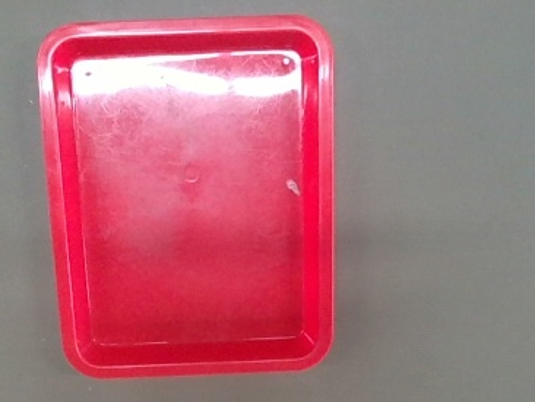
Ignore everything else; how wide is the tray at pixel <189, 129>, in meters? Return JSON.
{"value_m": 0.261}
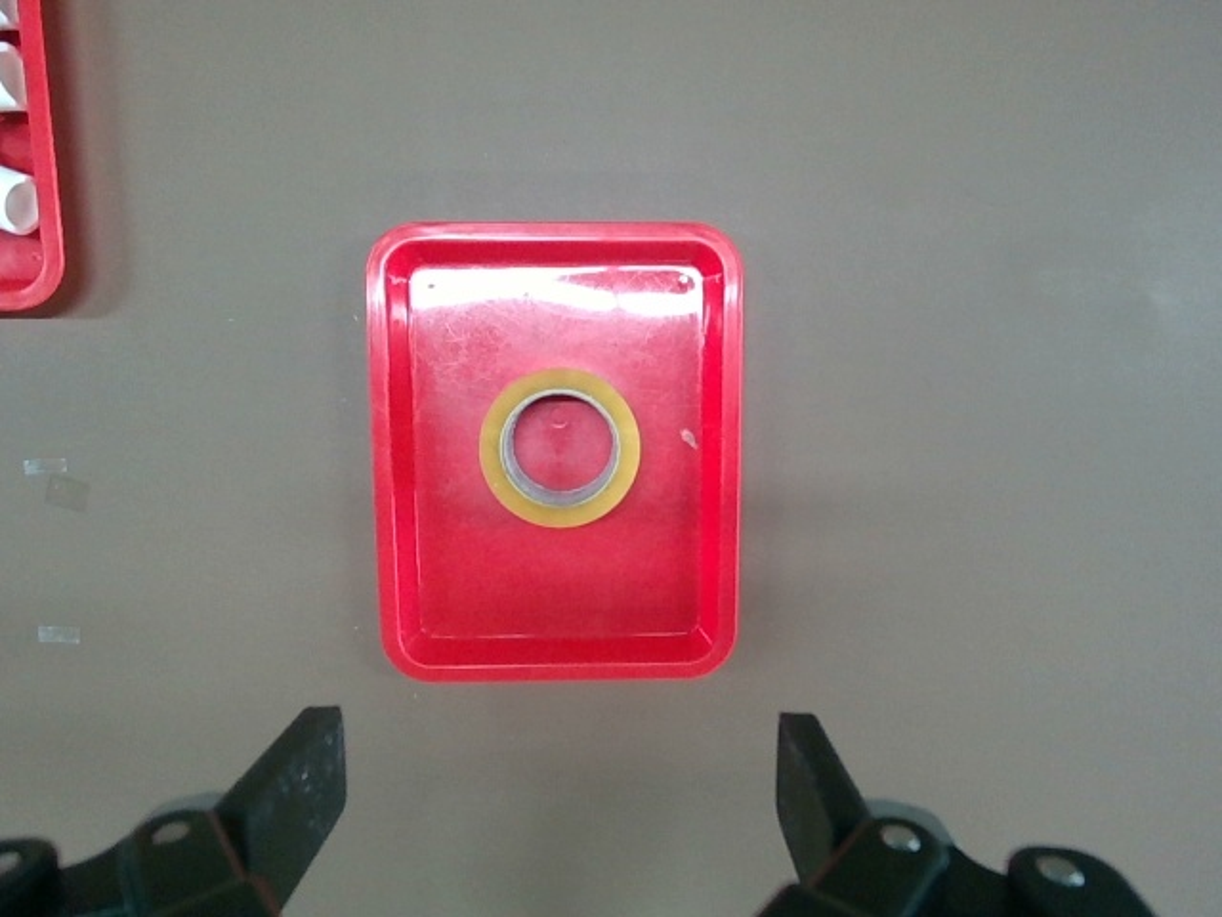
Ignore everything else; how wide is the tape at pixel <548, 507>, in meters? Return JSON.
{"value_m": 0.110}
